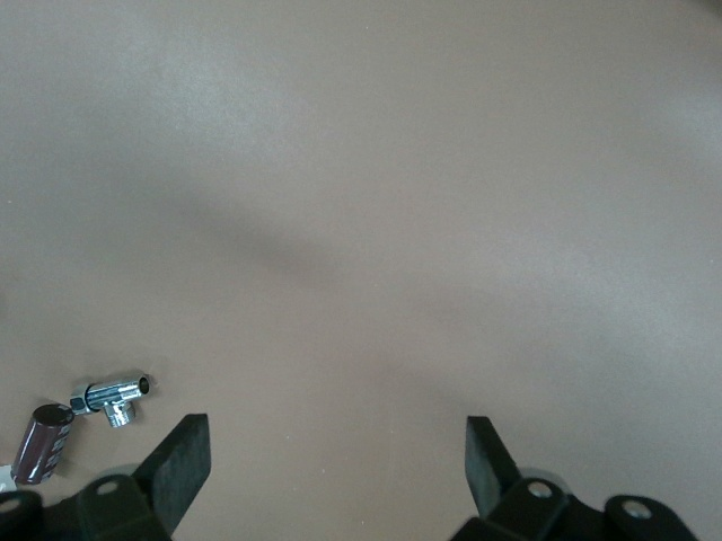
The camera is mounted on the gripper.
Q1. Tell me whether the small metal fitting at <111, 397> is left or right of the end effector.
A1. Left, judging by the image.

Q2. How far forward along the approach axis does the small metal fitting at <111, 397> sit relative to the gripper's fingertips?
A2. Approx. 7.3 in.

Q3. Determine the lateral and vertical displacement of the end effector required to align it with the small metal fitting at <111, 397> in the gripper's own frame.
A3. Go 7.7 in to the left and 2.1 in down.

